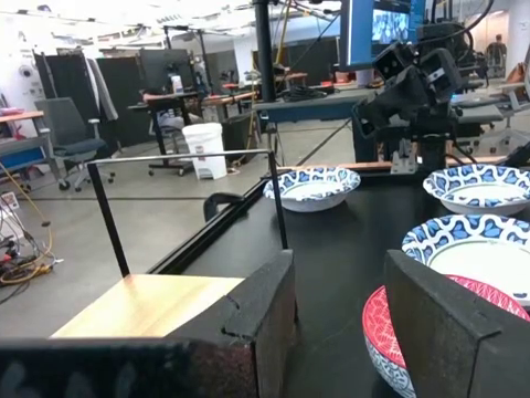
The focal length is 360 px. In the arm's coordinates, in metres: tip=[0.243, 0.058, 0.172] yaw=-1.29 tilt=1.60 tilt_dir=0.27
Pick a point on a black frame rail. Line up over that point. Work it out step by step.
Black frame rail: at (102, 198)
Where the gripper would land: below the image
Error right in the image ≈ -0.240 m
Error up in the image ≈ 0.270 m
Image right, in the arm's axes = (cos(yaw), sin(yaw)) = (cos(-1.29), sin(-1.29)) = (0.277, -0.961)
Image up, in the arm's axes = (-sin(yaw), cos(yaw)) = (0.961, 0.277)
Move = error right * image right + error up * image up = -0.240 * (0.277, -0.961) + 0.270 * (0.961, 0.277) = (0.193, 0.305) m
Target = tip + move = (0.243, 0.058) + (0.193, 0.305) = (0.436, 0.363) m
Length of the move = sqrt(0.193^2 + 0.305^2) = 0.361 m
Lined up before moving (within 0.02 m)? 0.361 >= 0.02, so no
